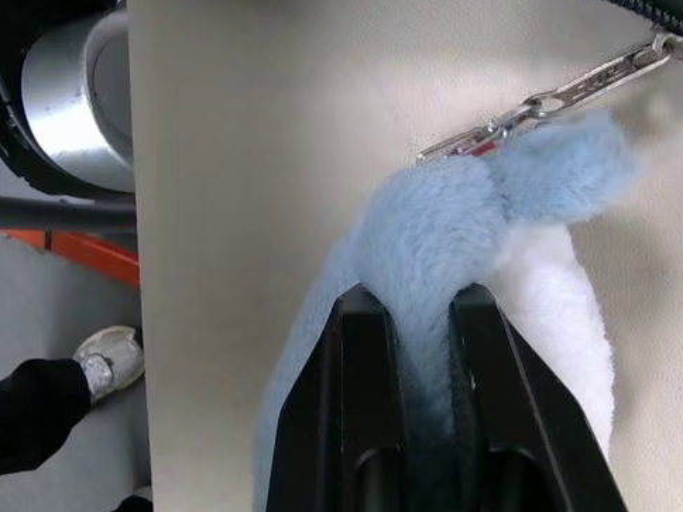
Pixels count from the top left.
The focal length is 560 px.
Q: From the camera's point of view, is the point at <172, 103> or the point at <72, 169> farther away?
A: point at <72, 169>
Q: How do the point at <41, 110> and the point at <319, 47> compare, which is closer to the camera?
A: point at <319, 47>
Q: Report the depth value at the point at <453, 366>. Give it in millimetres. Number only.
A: 76
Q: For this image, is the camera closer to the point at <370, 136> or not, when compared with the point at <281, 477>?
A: no
